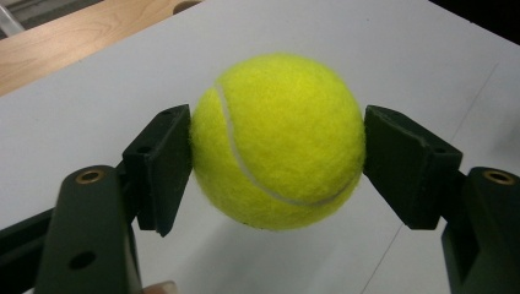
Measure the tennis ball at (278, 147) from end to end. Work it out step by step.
Physical size: about 6.7 cm
Edge pixels: (271, 54), (285, 229)
Size in the image = sqrt((285 - 271)^2 + (229 - 54)^2) = 176 px
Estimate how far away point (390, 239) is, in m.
0.188
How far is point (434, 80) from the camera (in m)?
0.284
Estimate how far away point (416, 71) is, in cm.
28.8
